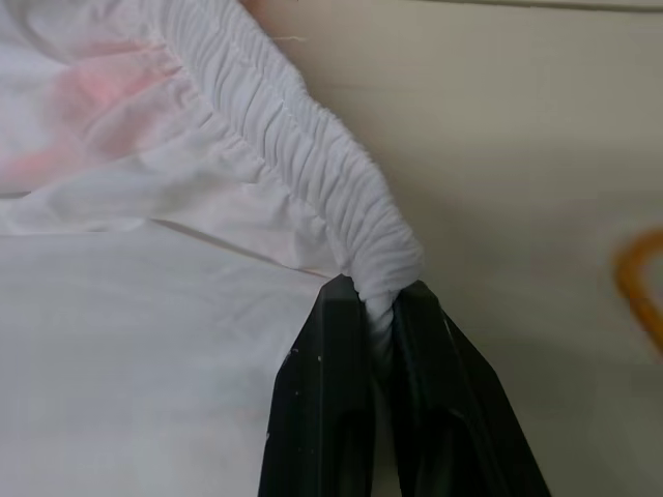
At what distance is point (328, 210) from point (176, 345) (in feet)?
0.159

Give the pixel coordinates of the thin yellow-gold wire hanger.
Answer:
[633, 276]

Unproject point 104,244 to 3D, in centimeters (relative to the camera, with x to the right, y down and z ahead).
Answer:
(-5.9, -0.1, 10.8)

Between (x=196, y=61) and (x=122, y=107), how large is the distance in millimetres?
24

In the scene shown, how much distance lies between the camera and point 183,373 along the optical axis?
0.094m

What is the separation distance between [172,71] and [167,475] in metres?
0.100

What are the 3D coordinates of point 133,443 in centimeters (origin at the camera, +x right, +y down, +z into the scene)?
(-4.3, 4.3, 8.9)

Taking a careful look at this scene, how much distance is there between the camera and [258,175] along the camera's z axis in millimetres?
101

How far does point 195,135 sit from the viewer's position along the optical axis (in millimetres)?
107

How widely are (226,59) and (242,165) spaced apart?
0.027 meters

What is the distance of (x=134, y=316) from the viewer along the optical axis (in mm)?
102

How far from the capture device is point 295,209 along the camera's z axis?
0.096 metres

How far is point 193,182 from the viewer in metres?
0.105

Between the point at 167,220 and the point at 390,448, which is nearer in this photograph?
the point at 390,448

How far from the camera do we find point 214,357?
94mm

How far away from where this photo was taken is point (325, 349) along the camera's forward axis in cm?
6.5
